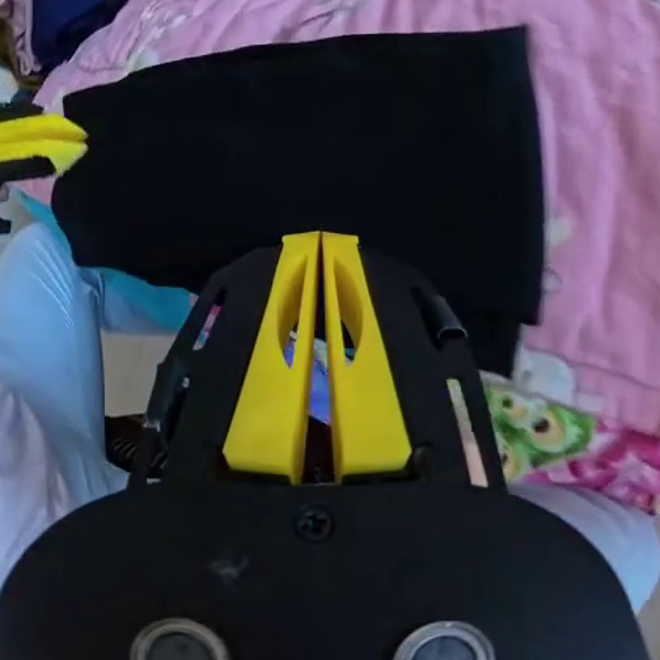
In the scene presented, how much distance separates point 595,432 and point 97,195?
1.536 ft

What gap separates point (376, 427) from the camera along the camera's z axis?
0.070 metres

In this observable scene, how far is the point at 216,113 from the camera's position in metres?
0.258

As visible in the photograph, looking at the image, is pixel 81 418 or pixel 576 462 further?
pixel 81 418

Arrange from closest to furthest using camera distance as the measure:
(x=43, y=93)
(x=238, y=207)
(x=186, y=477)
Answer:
(x=186, y=477) → (x=238, y=207) → (x=43, y=93)

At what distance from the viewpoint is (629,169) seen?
147mm

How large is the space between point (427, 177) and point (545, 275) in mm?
85

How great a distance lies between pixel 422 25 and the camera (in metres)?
0.195

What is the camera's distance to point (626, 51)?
136mm

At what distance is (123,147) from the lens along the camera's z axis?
305 millimetres

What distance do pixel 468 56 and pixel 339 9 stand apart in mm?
134

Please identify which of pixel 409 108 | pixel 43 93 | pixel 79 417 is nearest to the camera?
pixel 409 108

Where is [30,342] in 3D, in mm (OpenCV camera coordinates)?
(-353, 36, 357)

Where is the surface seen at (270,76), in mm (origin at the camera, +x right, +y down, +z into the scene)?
(-47, -194, 236)

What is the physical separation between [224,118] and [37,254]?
38.7 centimetres

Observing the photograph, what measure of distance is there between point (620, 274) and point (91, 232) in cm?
46.2

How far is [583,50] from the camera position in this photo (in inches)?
5.86

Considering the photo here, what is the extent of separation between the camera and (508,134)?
172 millimetres

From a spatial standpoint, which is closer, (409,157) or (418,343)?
(418,343)

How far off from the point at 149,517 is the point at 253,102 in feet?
0.926

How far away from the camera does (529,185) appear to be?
0.557 ft

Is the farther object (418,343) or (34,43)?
(34,43)

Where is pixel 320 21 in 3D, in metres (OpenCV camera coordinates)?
(-0.007, -0.253, 0.233)
